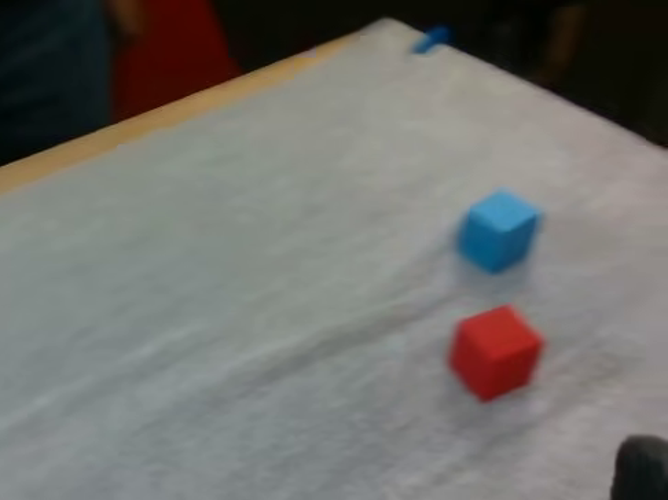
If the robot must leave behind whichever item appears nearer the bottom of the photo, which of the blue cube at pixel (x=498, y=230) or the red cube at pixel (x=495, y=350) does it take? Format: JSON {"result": "the blue cube"}
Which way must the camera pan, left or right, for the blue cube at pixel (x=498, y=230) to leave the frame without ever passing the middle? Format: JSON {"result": "left"}
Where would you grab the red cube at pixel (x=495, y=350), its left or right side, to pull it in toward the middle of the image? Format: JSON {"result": "left"}
